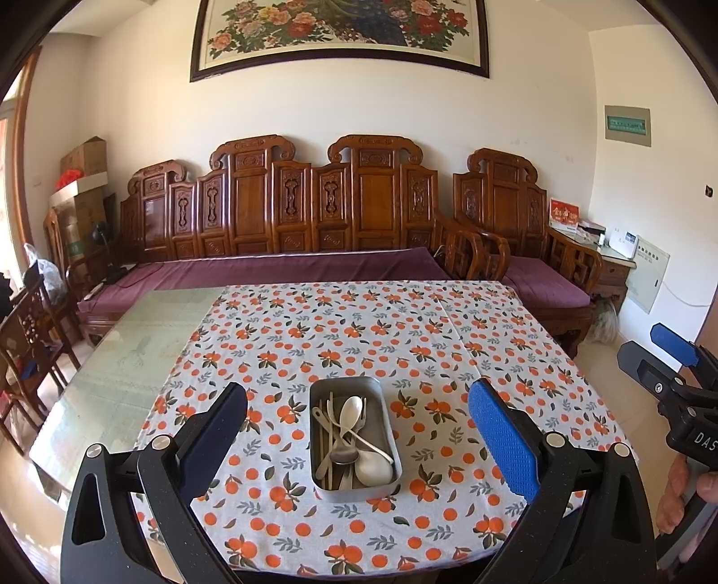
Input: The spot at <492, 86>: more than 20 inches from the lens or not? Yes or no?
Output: Yes
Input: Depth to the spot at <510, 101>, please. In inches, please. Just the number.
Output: 46.6
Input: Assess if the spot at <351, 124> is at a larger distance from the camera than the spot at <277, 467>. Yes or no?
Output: Yes
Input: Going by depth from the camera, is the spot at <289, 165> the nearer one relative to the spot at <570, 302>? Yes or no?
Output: No
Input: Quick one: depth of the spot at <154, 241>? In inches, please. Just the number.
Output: 55.5
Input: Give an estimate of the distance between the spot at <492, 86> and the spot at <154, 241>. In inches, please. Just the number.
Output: 92.8
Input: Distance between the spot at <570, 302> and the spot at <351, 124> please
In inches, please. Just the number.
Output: 57.7
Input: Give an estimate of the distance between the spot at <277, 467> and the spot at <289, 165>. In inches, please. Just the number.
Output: 56.4
